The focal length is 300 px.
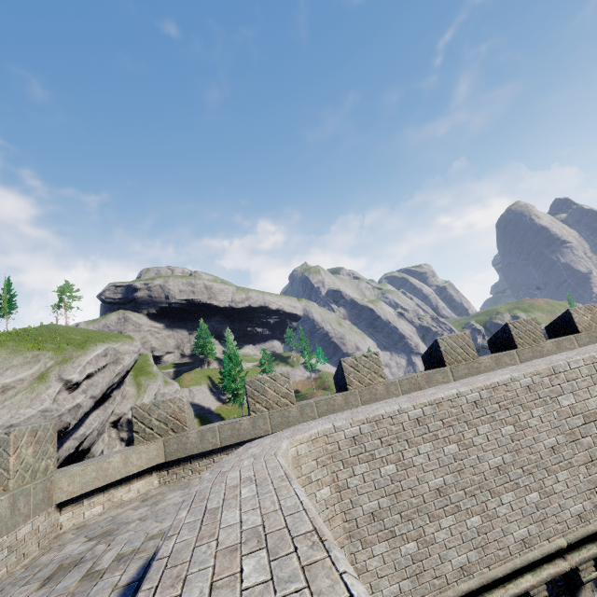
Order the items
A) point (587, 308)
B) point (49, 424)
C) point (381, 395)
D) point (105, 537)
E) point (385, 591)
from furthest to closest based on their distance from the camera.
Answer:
point (587, 308), point (381, 395), point (49, 424), point (105, 537), point (385, 591)

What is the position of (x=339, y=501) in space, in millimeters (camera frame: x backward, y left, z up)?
(-4246, -577, -2886)

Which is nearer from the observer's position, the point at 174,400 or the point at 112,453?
the point at 112,453

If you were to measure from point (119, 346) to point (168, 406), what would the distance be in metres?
42.5

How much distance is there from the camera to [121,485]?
6711 millimetres

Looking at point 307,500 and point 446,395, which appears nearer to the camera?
point 307,500

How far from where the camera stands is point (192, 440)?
301 inches

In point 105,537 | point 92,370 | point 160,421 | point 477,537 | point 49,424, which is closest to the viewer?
point 477,537

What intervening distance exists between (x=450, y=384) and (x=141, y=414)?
7.54 meters

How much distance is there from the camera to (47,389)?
3186 centimetres

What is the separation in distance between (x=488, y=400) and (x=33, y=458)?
329 inches

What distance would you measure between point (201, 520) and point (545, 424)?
5903 mm

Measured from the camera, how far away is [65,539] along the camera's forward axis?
203 inches

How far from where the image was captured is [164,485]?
7.25 meters

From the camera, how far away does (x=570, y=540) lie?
466 centimetres

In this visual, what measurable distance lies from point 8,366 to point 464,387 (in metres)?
43.9

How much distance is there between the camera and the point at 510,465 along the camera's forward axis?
4871 millimetres

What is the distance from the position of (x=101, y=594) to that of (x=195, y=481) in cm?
382

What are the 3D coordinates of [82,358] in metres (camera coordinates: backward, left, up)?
(-36.22, 26.20, -7.30)

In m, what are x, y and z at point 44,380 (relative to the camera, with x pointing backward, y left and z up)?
(-32.56, 27.73, -8.90)

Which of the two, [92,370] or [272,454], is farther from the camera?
[92,370]

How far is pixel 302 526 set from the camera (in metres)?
1.67

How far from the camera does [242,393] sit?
54344 mm
